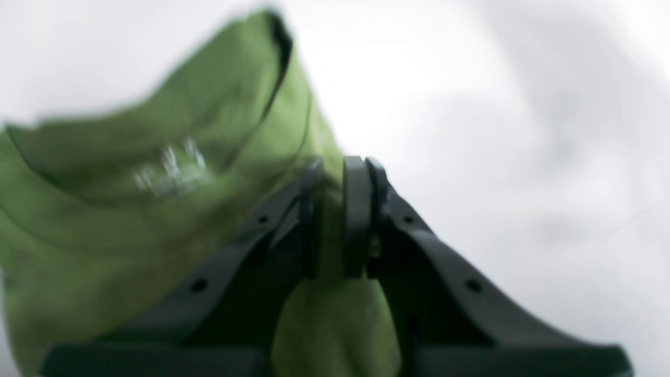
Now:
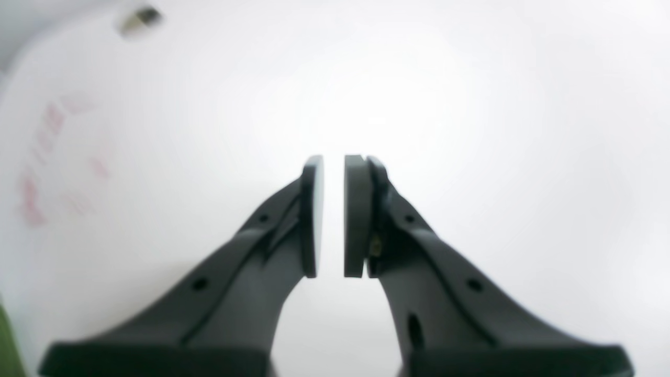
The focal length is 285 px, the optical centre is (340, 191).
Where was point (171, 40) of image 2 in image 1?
out of view
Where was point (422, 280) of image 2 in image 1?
on the gripper
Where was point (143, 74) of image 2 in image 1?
out of view
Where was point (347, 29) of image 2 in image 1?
out of view
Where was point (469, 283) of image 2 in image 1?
on the gripper
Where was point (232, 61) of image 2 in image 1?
out of view
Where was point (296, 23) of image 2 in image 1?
out of view
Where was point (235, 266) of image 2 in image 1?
on the gripper
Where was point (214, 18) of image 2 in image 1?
out of view
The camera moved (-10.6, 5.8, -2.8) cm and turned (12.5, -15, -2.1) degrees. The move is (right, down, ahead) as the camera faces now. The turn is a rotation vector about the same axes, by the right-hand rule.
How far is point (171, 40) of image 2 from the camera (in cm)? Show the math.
Match in image 1: out of view, so can't triangulate
Estimated depth: about 34.3 cm
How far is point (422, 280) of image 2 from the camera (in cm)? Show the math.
Match in image 1: it moves with the camera, so can't triangulate
Estimated depth: about 7.2 cm
